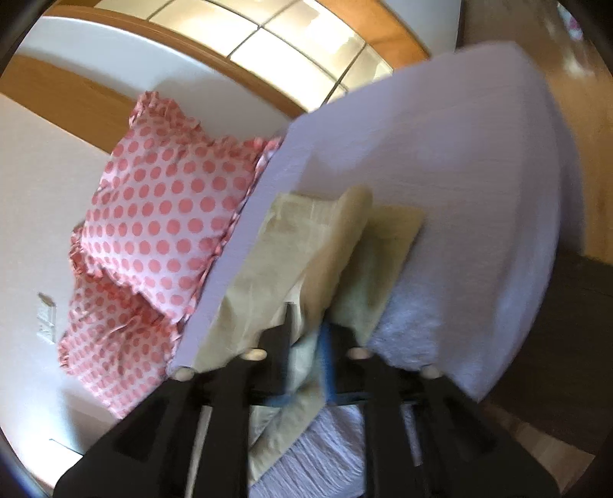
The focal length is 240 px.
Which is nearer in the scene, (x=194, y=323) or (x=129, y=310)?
(x=194, y=323)

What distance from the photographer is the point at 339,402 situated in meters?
0.06

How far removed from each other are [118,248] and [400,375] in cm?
53.4

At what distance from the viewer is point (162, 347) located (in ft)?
1.49

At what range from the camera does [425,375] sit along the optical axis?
64 millimetres

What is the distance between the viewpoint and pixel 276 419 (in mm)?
125

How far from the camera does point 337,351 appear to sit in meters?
0.08

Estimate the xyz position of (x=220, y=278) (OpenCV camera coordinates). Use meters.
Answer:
(-0.135, 0.045, 0.352)

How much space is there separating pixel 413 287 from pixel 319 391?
7.9cm

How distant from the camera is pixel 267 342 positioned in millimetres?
88

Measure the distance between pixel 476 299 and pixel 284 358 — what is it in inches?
3.15

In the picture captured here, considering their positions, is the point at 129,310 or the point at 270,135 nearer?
the point at 129,310

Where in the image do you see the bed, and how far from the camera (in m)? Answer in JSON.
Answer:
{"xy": [460, 184], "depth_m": 0.102}

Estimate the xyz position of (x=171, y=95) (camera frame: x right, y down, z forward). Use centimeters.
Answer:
(-37.8, -43.0, 47.7)

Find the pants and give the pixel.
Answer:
(307, 245)

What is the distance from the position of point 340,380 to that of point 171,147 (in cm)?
51.0

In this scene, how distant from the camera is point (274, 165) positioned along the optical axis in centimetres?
39.7

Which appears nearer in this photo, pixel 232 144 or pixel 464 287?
pixel 464 287

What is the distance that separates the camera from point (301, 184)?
0.26 m
